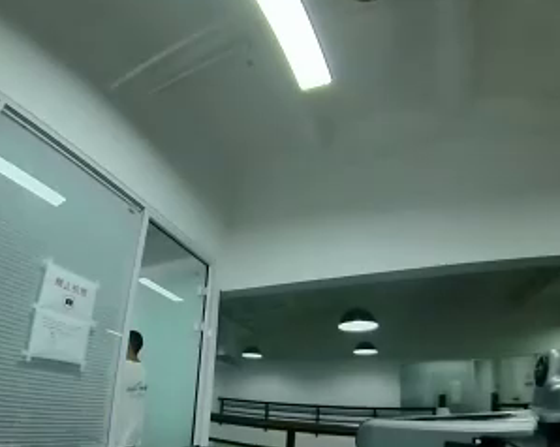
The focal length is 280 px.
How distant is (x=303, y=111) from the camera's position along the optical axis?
9.655 feet

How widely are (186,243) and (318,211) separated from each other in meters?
1.29

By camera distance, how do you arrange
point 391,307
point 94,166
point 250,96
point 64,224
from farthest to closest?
point 391,307, point 250,96, point 94,166, point 64,224

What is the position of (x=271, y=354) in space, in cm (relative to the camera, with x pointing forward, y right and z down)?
(680.3, -10.0, 327.4)

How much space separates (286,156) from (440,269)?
194.7cm

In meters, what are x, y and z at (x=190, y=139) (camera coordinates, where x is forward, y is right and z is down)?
(2.784, -0.828, -0.850)

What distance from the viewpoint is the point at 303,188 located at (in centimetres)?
309.7

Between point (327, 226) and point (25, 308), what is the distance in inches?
97.12

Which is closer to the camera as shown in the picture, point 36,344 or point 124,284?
point 36,344

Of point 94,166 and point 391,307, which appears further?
point 391,307

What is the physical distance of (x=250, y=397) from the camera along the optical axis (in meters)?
6.84

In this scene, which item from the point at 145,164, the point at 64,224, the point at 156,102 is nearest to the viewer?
the point at 64,224

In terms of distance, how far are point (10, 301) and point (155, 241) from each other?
1256 millimetres

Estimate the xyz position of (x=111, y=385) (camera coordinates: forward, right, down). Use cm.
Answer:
(124.0, -94.2, 90.1)

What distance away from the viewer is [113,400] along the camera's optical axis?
1.20m

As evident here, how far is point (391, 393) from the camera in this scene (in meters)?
6.24

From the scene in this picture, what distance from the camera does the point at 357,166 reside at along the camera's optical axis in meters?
3.03

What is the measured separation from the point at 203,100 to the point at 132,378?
250.0 cm

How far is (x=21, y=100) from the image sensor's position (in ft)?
3.83

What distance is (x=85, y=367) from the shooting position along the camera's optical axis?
3.660 ft

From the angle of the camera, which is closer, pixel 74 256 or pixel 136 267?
pixel 74 256

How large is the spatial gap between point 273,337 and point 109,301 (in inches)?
242.21

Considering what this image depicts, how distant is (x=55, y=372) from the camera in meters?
0.94
